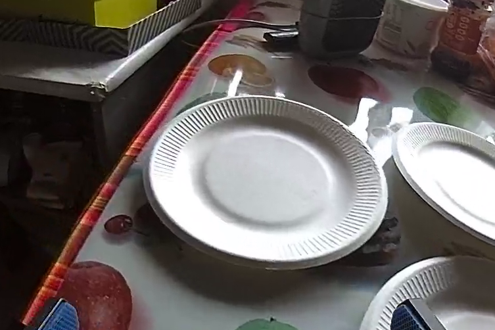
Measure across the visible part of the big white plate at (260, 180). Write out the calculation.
Physical size ≈ 17.2 cm
Opposite edges: (155, 141), (379, 224)
Size in the image = √((379 − 155)² + (224 − 141)²) = 239 px
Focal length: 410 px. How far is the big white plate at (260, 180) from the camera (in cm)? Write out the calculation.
Distance from the camera = focal length × physical size / size in the image = 410 × 17.2 / 239 = 29.5 cm
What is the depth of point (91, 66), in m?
0.443
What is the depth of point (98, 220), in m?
0.264
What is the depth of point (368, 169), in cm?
29.7
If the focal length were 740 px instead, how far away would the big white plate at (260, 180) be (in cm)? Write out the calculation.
Distance from the camera = focal length × physical size / size in the image = 740 × 17.2 / 239 = 53.3 cm
